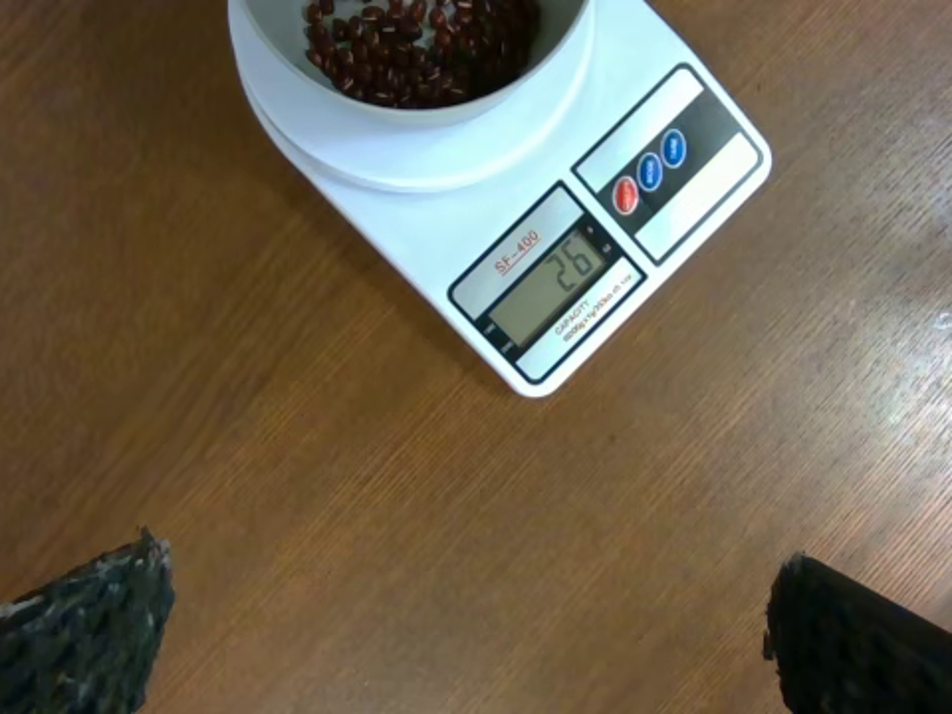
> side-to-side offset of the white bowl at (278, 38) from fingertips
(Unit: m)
0.068 left
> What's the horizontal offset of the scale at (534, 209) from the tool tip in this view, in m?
0.023 right
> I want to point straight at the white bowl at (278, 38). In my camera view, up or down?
up
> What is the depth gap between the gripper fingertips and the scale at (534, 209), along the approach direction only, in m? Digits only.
0.197
